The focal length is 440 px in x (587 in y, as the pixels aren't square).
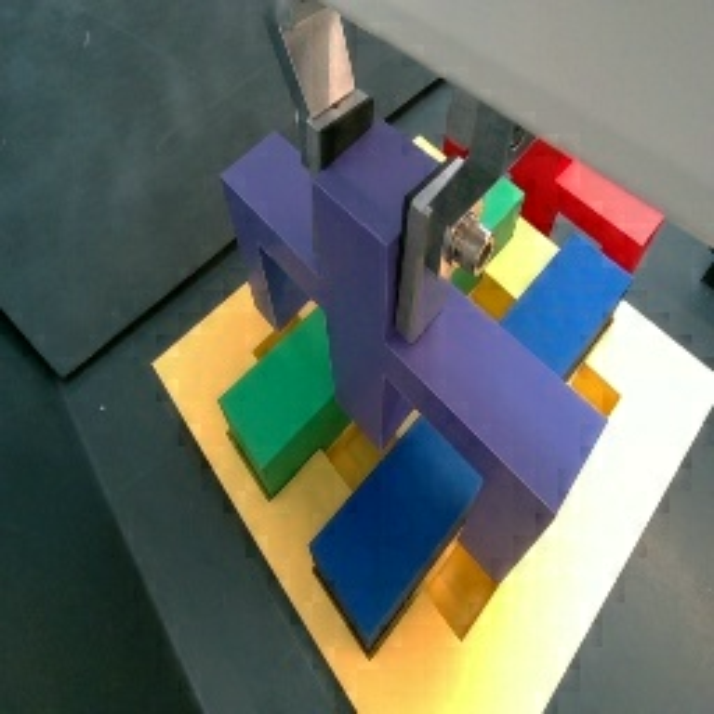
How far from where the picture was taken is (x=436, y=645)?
0.622ft

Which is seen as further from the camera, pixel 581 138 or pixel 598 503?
pixel 598 503

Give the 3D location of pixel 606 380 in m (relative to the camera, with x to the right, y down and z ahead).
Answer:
(0.144, 0.009, 0.241)

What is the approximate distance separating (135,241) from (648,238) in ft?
1.145

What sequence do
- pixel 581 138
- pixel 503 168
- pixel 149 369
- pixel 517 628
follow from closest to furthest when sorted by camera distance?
pixel 581 138 → pixel 503 168 → pixel 517 628 → pixel 149 369

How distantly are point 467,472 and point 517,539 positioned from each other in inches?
1.91

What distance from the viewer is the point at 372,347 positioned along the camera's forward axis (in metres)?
0.152

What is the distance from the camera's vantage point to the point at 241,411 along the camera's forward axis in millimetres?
206

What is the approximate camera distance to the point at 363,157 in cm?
13.3

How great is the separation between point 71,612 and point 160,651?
5.2 centimetres

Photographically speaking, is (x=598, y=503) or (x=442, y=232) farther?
(x=598, y=503)

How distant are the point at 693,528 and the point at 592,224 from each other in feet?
0.497

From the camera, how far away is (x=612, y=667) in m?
0.230

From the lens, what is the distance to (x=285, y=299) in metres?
0.222

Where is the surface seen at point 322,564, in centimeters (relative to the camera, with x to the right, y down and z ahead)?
(-1.1, 6.3, 17.9)

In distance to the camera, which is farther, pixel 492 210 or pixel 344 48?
pixel 492 210

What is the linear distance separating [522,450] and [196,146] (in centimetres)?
30.8

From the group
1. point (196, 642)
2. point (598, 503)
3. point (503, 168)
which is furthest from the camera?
point (196, 642)

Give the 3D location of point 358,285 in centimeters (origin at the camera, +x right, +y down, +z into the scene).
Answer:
(0.3, -1.8, 13.9)

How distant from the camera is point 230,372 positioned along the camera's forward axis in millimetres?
253

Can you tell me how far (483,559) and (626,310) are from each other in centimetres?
16.2

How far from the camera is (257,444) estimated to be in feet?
0.652

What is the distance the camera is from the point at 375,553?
18.0cm
